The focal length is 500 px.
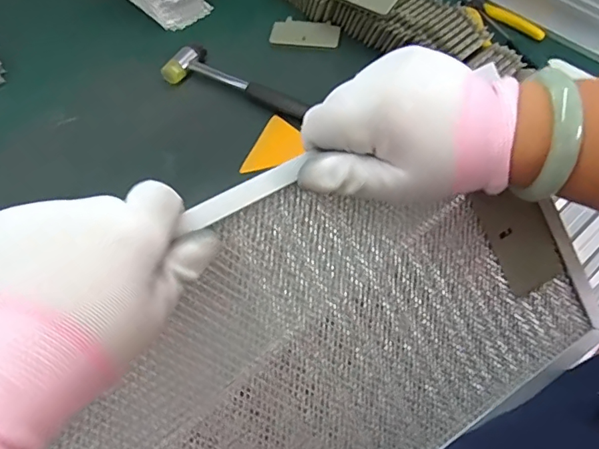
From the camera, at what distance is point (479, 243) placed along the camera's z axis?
321 mm

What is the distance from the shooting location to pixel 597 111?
0.26 metres

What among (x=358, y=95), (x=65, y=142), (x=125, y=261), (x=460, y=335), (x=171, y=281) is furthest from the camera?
(x=65, y=142)

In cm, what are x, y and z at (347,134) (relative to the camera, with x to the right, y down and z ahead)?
(2.5, -4.7, 26.0)

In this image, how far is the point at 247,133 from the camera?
0.55 meters

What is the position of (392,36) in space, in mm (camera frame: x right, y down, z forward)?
(108, -218, 575)

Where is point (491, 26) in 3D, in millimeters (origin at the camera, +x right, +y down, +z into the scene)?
(237, -245, 611)

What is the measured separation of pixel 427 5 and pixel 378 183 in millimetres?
411

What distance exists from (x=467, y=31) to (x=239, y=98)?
0.27 metres

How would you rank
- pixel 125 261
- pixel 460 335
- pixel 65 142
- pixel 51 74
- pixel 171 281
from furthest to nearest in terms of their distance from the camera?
pixel 51 74 → pixel 65 142 → pixel 460 335 → pixel 171 281 → pixel 125 261

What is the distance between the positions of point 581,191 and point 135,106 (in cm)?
47.8

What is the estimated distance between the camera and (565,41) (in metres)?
0.59

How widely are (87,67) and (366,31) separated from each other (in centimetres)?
34.7

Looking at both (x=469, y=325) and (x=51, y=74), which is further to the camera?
(x=51, y=74)

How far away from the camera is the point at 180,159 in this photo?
53.4cm

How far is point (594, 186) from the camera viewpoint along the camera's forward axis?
0.892 ft

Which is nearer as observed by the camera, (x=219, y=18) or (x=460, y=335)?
(x=460, y=335)

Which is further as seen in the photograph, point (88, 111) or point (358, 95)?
point (88, 111)

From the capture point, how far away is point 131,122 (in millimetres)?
568

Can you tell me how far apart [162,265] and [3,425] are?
3.45 inches

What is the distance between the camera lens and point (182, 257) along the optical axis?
0.767ft

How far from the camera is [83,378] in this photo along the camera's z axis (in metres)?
0.19
